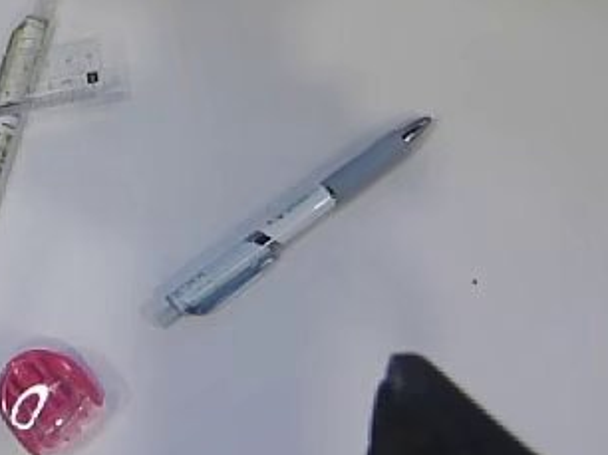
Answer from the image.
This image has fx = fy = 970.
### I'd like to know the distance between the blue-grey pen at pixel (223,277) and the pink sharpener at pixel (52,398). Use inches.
Looks like 3.4 in.

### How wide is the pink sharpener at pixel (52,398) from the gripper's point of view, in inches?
Somewhere near 1.5 in.

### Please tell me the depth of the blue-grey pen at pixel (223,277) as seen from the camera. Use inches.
Its depth is about 16.3 in.

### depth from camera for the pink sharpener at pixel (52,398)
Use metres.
Roughly 0.402 m.

